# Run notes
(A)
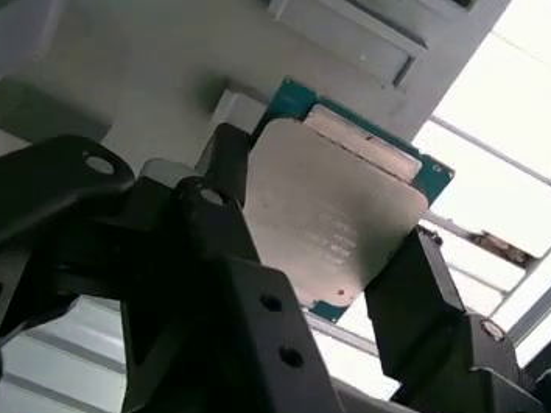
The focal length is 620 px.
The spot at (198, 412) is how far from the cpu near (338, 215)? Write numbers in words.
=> Three inches.
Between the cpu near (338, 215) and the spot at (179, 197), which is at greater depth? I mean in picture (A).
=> The cpu near (338, 215).
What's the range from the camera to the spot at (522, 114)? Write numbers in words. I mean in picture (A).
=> Ten inches.
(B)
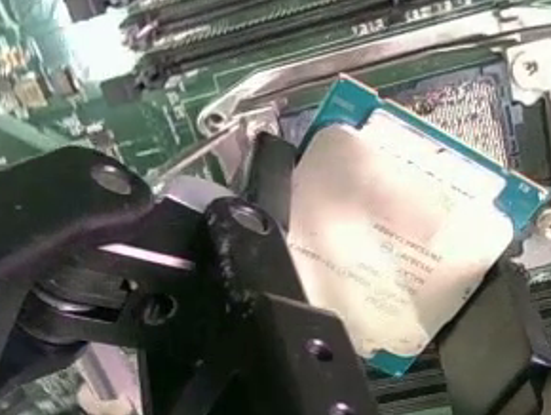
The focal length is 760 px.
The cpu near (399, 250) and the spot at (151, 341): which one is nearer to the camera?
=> The spot at (151, 341).
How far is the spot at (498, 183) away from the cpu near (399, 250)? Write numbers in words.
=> One inch.
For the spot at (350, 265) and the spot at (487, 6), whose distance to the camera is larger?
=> The spot at (487, 6).
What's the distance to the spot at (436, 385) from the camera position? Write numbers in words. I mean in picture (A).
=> Four inches.
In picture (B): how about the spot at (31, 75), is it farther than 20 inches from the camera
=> No.
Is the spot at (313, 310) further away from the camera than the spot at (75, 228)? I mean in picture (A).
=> Yes.
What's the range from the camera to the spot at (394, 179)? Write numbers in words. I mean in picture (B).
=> Six inches.
